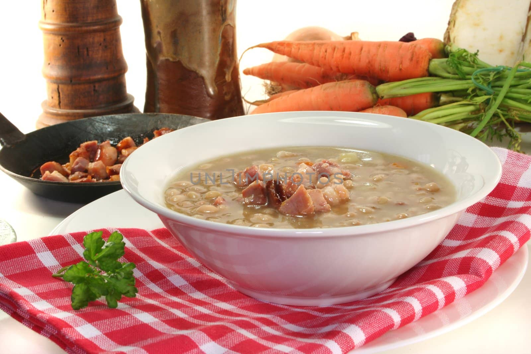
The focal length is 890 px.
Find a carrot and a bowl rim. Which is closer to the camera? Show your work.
Carrot: pixel (359, 58), depth ≈ 93.1 cm
Bowl rim: pixel (327, 230), depth ≈ 45.0 cm
Comparison: 45.0 < 93.1
Closer: bowl rim
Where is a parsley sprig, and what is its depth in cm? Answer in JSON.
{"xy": [100, 272], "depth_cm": 52.8}
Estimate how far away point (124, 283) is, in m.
0.510
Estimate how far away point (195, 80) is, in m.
0.857
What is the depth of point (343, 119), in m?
0.653
